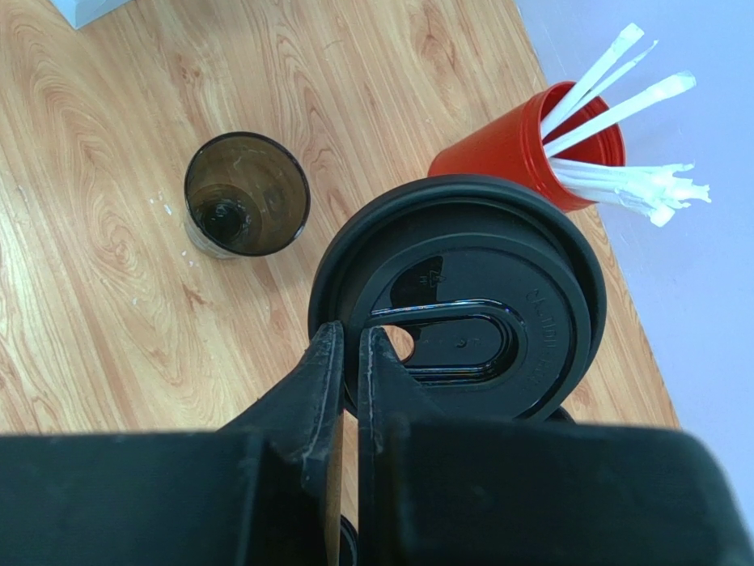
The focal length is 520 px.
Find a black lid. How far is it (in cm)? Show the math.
Position in the image: (458, 262)
Endpoints: (313, 288), (605, 300)
Size in pixels = sqrt((605 - 313)^2 + (300 - 288)^2) = 292 px
Physical size ≈ 8.6 cm
Depth = focal length * physical size / size in pixels = 520 * 8.6 / 292 = 15.3 cm
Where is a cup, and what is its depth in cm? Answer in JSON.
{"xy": [246, 185], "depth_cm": 43.9}
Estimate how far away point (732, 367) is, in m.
0.588
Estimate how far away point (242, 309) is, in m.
0.442
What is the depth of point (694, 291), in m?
0.592
